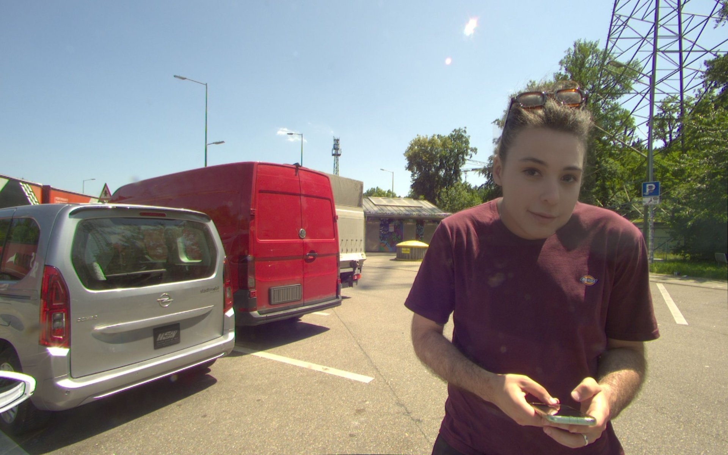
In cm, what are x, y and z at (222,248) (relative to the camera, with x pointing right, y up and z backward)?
(-152, -14, -398)

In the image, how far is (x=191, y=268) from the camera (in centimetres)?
364

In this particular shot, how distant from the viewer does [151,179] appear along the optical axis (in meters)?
6.69

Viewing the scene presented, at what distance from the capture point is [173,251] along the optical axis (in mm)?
4394

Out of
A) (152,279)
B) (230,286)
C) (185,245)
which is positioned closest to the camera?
(152,279)

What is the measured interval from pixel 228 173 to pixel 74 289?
2.79m

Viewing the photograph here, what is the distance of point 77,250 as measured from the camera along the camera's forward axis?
9.19 feet

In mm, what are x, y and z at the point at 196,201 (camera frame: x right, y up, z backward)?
(-2545, 485, -5638)

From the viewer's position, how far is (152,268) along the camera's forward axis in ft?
10.7

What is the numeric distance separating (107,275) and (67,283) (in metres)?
0.31

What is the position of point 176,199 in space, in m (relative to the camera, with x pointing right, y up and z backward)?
(-3.04, 0.55, -6.02)

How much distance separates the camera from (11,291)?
281 cm

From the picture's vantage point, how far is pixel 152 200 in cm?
647

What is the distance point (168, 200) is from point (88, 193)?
21.6m

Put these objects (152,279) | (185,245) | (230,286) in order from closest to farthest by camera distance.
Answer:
(152,279) → (185,245) → (230,286)

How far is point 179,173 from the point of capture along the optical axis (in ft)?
19.8

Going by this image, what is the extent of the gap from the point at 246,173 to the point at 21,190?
59.1 ft

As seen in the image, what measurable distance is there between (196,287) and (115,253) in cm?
76

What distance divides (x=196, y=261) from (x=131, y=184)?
181 inches

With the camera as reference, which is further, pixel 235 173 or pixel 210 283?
pixel 235 173

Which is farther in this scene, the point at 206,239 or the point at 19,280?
the point at 206,239

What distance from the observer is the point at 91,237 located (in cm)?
302

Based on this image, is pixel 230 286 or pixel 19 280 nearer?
pixel 19 280
